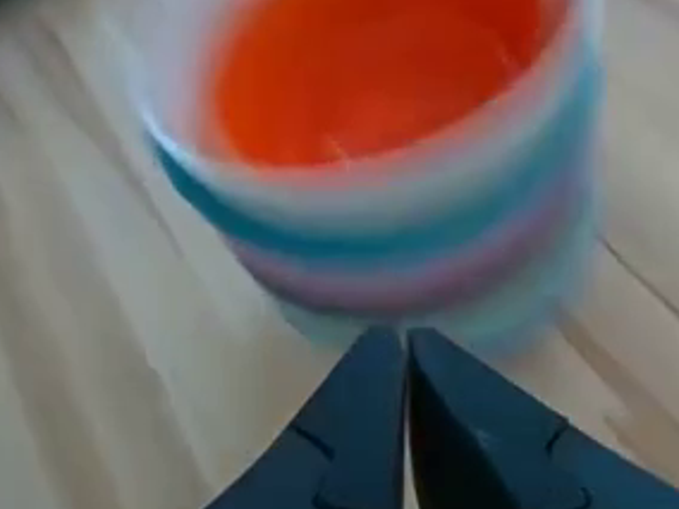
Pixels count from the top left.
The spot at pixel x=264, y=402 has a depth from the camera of 39.4 cm.
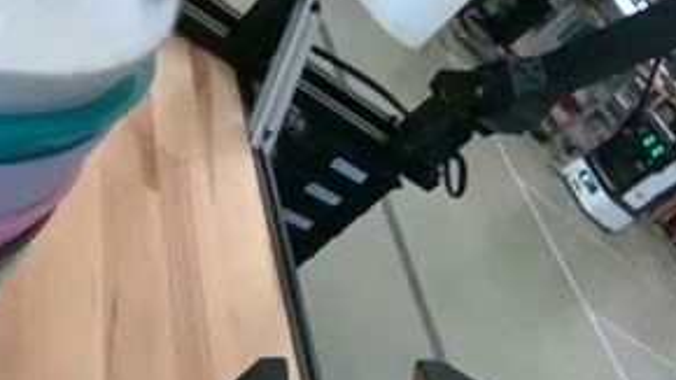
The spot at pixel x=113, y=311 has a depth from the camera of 38.2 cm.
